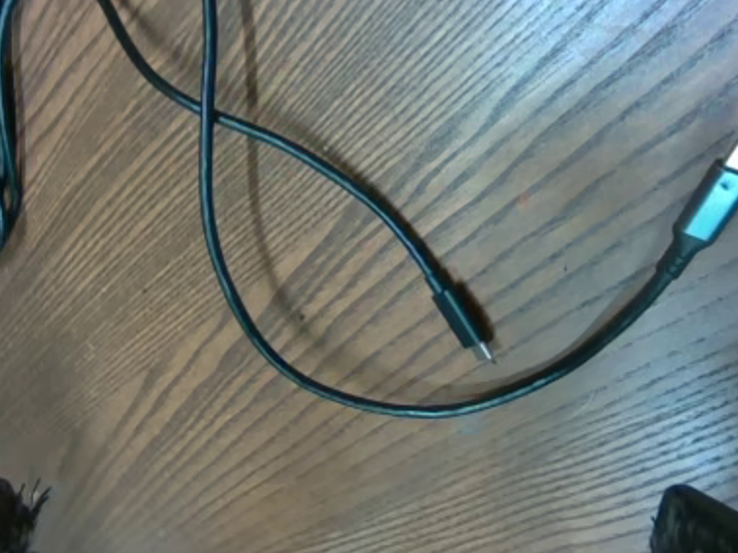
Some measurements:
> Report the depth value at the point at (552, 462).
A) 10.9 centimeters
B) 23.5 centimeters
B) 23.5 centimeters
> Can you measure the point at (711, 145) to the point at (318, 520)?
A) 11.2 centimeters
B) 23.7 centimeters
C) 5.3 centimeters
B) 23.7 centimeters
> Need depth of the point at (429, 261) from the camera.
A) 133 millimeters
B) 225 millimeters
B) 225 millimeters
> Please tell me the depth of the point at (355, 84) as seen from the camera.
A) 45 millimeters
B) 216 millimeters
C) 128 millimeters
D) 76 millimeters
B) 216 millimeters
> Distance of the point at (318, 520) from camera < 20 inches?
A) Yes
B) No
A) Yes
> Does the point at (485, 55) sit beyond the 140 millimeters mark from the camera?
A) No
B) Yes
B) Yes
